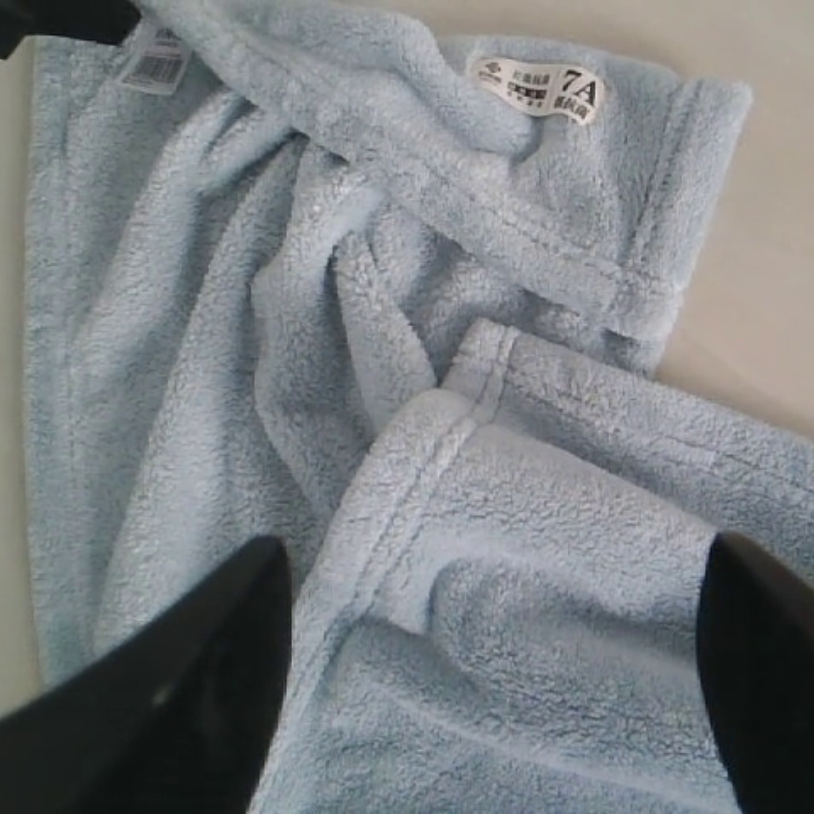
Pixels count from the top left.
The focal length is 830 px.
### How far in the gripper's pointing direction does the towel at (272, 245) lie beyond the fingertips?
[A] 8 cm
[B] 14 cm
[C] 24 cm
[D] 41 cm
[C] 24 cm

### In the wrist camera image, what side-to-side and up-down translation aligns the tool tip with the towel at (272, 245)?
[A] left: 9 cm, then up: 0 cm
[B] right: 9 cm, then up: 0 cm
[A] left: 9 cm, then up: 0 cm

